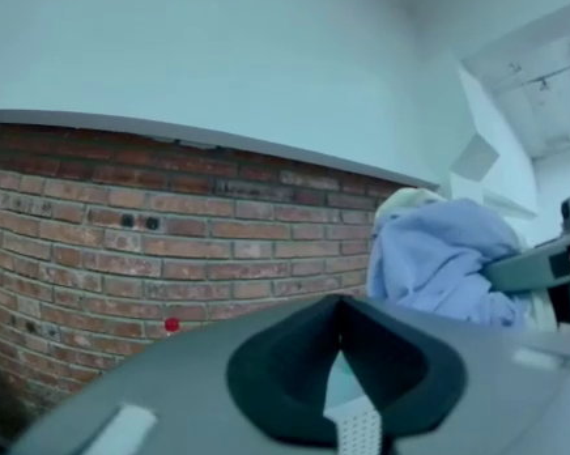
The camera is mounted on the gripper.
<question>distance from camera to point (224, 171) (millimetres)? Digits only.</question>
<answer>570</answer>
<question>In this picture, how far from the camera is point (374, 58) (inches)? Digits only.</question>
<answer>23.5</answer>
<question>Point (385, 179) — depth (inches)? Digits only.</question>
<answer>29.9</answer>
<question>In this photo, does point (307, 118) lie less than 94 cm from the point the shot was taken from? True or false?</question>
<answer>True.</answer>
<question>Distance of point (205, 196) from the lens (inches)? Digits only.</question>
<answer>21.9</answer>
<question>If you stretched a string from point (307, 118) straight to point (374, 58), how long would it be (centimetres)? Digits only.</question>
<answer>51.9</answer>
